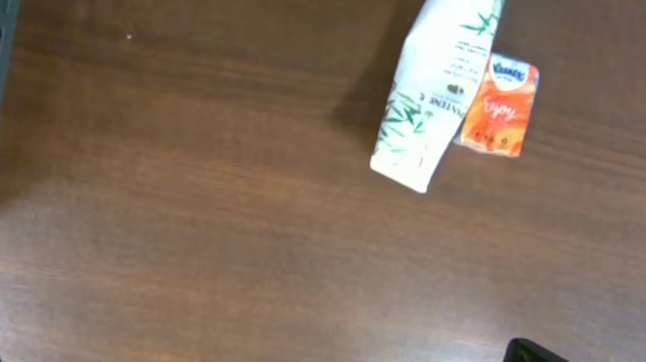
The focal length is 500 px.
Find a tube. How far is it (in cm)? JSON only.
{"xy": [452, 33], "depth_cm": 38.5}
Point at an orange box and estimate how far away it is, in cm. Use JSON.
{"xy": [494, 128], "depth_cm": 40.0}
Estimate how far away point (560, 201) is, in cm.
43.1
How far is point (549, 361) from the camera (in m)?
0.081
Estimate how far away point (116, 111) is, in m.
0.412
